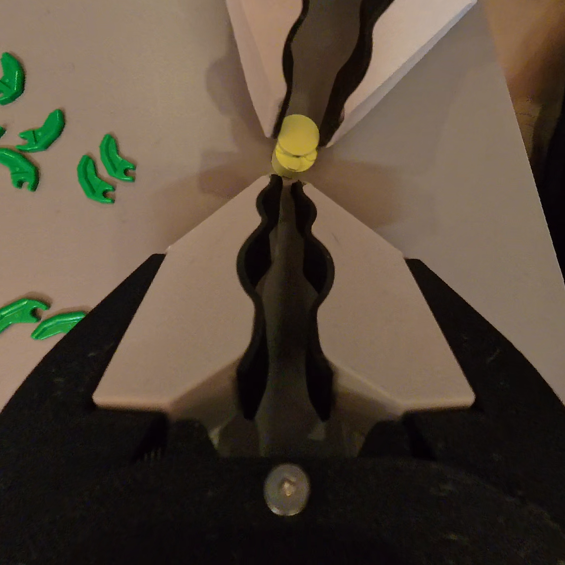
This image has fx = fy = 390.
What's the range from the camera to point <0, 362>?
13.0 centimeters
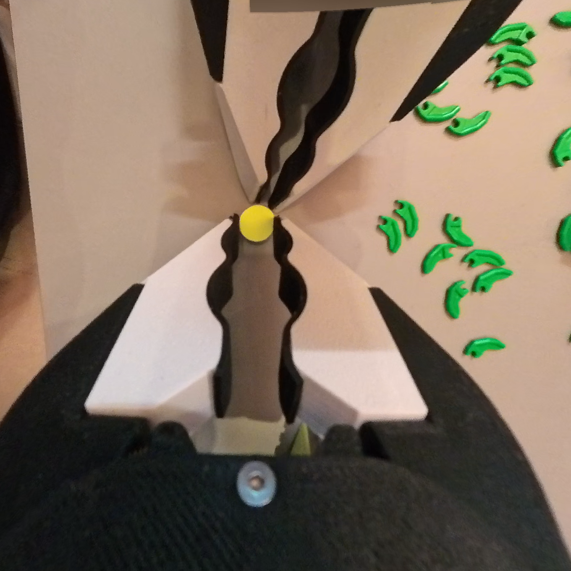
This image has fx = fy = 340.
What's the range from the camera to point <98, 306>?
17.1 centimeters
